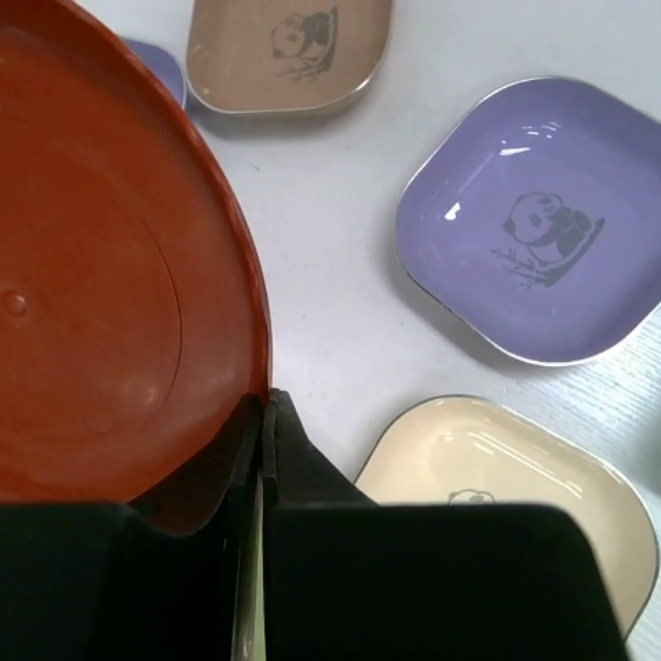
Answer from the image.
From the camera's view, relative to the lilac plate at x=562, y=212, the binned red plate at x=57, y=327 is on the left.
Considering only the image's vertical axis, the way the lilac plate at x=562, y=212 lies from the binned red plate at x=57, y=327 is up.
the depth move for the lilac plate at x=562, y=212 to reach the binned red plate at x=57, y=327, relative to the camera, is closer
